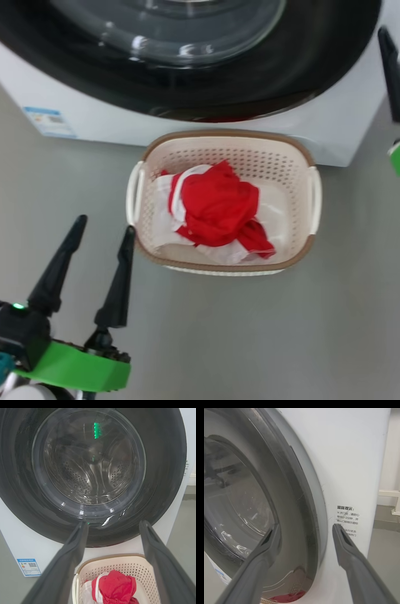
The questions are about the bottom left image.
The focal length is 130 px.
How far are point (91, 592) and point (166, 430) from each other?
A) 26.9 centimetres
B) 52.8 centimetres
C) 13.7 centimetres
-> B
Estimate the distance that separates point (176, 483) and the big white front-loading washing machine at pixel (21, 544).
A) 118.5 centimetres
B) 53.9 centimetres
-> B
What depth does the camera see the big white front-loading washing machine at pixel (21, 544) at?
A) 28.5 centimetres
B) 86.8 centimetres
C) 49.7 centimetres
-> C
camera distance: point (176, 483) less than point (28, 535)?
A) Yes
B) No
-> A
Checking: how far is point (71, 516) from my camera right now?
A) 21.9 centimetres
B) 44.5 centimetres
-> B
